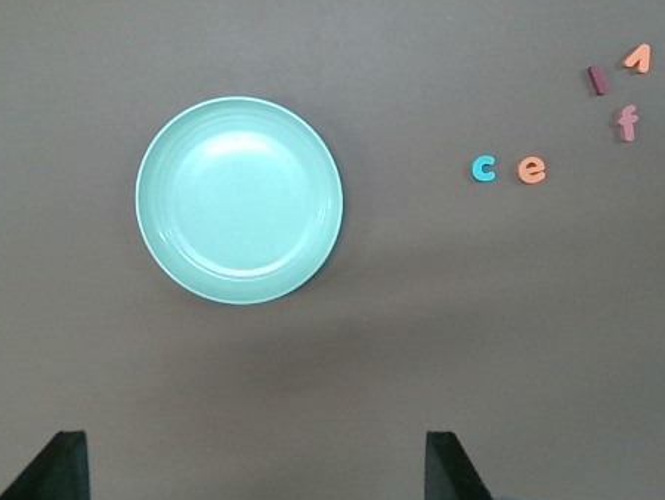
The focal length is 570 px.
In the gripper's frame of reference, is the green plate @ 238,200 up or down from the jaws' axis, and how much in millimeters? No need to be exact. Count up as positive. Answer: 53
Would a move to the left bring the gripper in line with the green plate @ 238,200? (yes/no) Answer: Yes.
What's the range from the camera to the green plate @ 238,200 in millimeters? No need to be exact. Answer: 560
